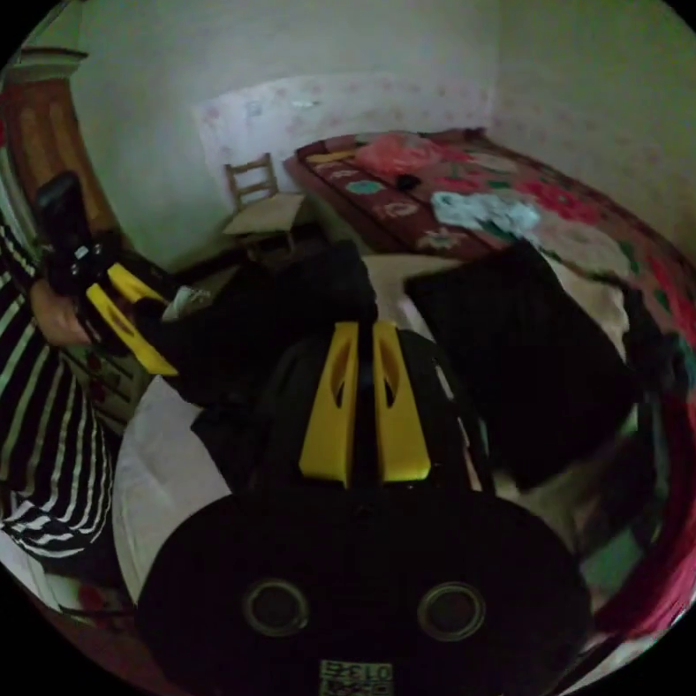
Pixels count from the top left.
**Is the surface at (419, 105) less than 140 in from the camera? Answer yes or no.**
yes

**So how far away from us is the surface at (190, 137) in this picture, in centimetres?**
around 122.0 cm

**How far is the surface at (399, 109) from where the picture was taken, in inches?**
around 58.6 in

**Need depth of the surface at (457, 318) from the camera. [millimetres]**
around 403 mm

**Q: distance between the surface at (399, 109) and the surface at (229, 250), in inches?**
around 79.0 in

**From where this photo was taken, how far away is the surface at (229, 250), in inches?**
around 81.8 in

